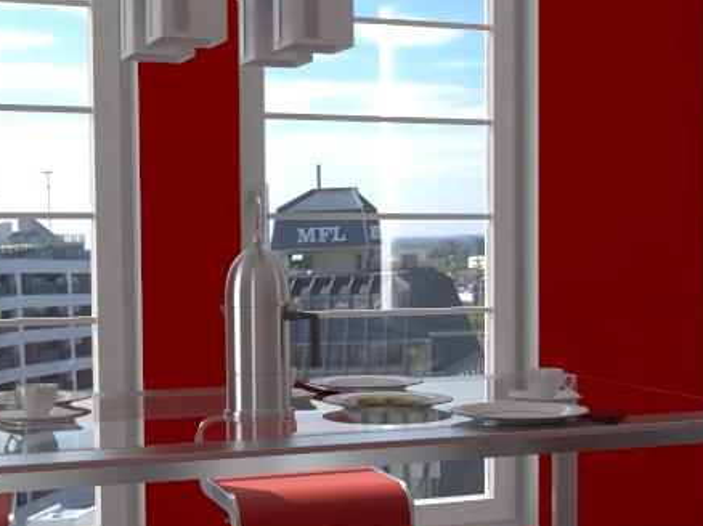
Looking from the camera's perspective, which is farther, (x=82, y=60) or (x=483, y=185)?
(x=483, y=185)

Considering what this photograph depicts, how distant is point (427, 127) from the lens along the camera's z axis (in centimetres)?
463

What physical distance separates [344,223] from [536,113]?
73 cm

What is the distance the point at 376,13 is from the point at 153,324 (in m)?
1.23

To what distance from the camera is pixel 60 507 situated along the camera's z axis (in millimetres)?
4249

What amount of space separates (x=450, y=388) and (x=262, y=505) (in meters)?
0.59

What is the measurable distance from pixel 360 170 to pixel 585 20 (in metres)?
0.91

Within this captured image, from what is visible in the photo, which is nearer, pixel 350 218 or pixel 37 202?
pixel 37 202

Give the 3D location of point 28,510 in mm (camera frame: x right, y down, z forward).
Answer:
(-947, 729, 4217)

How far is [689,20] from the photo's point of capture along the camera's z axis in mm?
4819

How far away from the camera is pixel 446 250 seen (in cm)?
466

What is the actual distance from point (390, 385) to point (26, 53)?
6.58ft

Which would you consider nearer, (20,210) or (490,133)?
(20,210)

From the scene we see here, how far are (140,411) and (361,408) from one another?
14.4 inches

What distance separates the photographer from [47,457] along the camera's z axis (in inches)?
72.9

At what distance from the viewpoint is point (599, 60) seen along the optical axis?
15.4ft

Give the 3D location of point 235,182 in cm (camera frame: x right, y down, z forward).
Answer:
(-34, -24, 428)

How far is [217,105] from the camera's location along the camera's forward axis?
4.27 metres

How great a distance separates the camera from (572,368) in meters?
4.68

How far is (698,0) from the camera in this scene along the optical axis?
4832mm

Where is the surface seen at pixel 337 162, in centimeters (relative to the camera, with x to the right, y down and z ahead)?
(-4, -32, 453)
